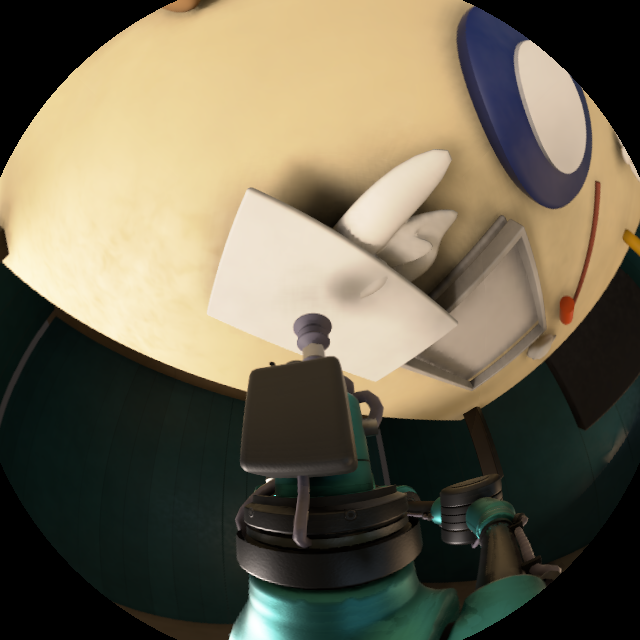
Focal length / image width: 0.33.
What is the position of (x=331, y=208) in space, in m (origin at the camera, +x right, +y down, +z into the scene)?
(0.008, -0.081, 0.139)

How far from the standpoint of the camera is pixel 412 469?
1.93 metres

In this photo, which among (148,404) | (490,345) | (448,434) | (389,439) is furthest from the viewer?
(389,439)

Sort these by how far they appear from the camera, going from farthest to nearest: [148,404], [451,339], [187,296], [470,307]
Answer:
1. [148,404]
2. [451,339]
3. [470,307]
4. [187,296]

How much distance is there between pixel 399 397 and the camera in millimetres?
369

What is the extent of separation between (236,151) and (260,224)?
0.06m

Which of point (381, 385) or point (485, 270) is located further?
point (381, 385)

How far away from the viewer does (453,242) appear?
6.27 inches

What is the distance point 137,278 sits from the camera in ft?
0.51

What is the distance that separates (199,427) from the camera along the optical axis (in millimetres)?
1610

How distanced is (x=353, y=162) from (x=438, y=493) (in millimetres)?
2741

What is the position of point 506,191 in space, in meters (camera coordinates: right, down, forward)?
(0.177, -0.122, 0.117)

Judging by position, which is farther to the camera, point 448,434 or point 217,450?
point 448,434

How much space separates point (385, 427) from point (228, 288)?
3.05m

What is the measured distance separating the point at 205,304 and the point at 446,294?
236 millimetres

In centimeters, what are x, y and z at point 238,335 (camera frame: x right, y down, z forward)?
(-9.0, 1.7, 22.2)

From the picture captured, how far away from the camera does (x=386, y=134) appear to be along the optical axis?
100 mm

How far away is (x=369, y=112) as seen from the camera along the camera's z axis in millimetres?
89

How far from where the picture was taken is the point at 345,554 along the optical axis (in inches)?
1.12

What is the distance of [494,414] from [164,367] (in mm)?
3281

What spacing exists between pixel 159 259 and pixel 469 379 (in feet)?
1.81

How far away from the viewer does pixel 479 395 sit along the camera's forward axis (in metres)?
0.47

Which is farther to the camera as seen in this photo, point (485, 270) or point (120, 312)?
point (120, 312)
